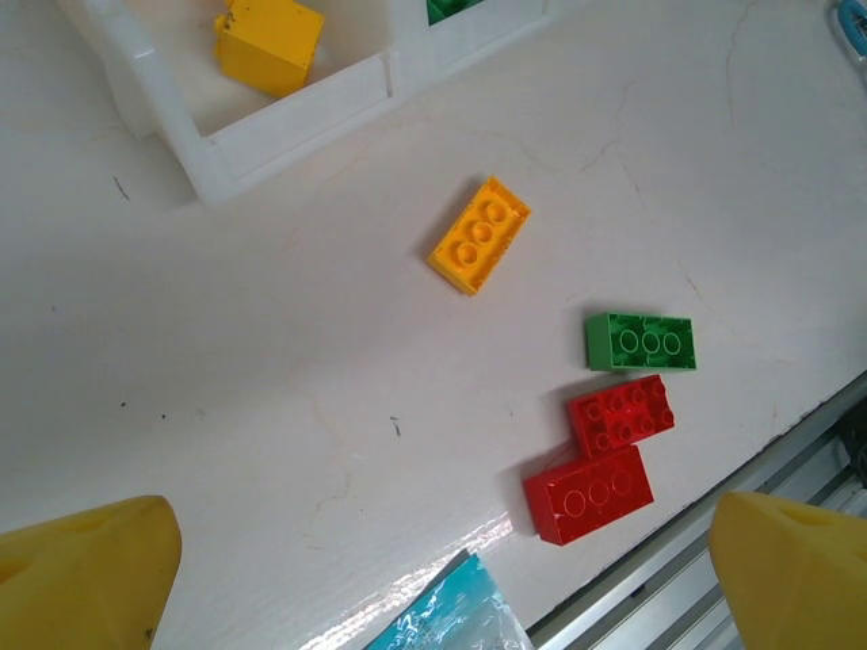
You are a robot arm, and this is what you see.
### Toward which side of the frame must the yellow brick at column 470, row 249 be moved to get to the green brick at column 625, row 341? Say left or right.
right

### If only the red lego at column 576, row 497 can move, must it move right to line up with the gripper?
no

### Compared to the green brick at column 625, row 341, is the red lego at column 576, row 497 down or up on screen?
down

